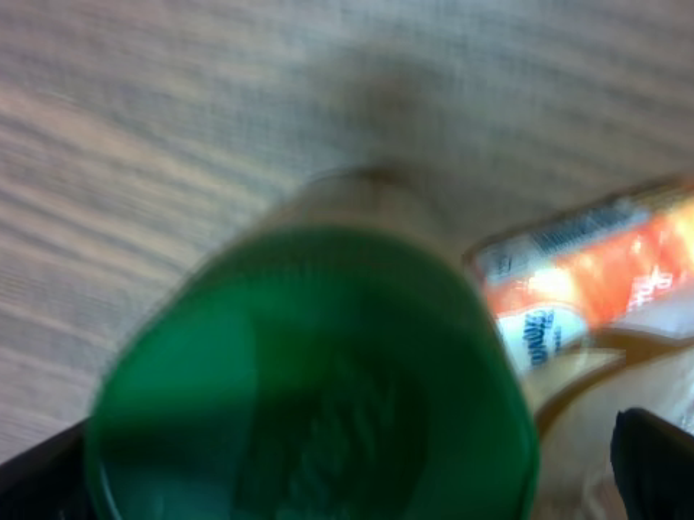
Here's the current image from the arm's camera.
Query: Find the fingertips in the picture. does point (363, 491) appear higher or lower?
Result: lower
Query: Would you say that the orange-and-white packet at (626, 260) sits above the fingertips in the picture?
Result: yes
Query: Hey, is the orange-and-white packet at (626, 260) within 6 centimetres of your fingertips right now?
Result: no
